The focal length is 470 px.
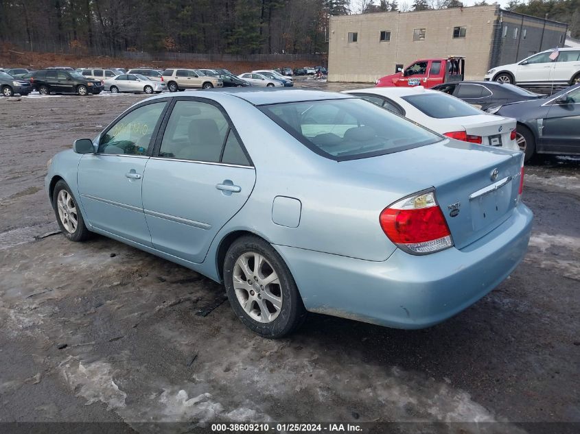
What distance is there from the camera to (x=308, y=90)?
413cm

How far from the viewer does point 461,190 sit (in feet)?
8.75

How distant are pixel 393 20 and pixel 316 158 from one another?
1819 inches

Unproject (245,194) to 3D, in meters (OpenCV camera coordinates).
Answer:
(-0.29, -0.15, 3.04)

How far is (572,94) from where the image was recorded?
7930 millimetres

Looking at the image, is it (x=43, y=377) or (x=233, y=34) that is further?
(x=233, y=34)

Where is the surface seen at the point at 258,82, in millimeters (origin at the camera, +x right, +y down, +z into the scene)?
(-2359, -10050, 35375)

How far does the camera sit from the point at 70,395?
2.69 m

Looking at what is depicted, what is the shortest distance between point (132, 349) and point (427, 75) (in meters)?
20.5

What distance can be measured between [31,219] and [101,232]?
1.99m

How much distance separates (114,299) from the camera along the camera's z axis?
3.82m

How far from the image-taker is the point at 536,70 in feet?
65.7

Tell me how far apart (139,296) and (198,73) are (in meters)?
34.3

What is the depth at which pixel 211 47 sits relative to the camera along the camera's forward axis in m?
78.4

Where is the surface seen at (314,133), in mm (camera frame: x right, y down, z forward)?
(161, -562, 3178)

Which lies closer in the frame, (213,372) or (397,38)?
(213,372)

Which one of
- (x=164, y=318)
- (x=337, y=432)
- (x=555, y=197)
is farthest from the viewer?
(x=555, y=197)

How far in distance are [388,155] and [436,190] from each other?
602mm

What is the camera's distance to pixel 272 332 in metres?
3.13

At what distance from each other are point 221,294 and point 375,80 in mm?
46129

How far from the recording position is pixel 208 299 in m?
3.82

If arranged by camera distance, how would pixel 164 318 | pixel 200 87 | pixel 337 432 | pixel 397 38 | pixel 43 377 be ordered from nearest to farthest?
pixel 337 432 < pixel 43 377 < pixel 164 318 < pixel 200 87 < pixel 397 38

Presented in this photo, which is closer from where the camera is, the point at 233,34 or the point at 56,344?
the point at 56,344
